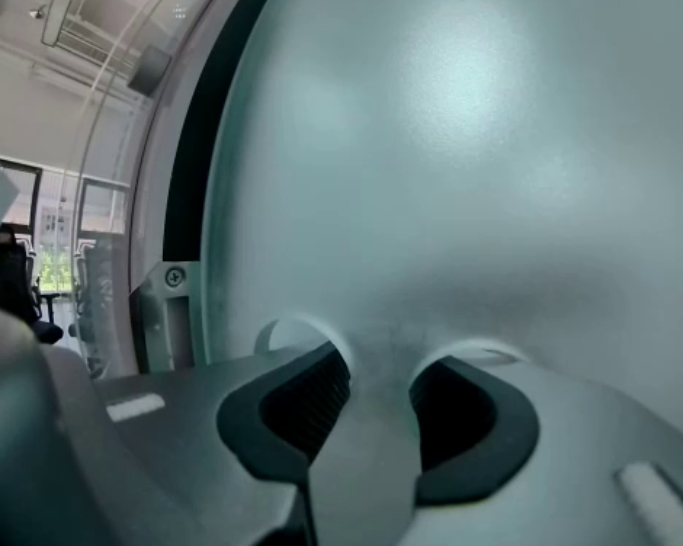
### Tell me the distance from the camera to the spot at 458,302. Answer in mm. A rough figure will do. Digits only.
82

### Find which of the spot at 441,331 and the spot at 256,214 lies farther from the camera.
spot at 256,214

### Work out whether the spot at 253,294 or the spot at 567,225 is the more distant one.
spot at 253,294

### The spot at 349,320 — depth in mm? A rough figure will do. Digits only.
103

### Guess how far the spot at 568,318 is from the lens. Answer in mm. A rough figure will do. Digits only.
62

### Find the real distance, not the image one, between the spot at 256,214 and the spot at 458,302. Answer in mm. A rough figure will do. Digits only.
105

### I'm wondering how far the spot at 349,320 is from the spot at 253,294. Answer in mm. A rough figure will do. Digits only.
55

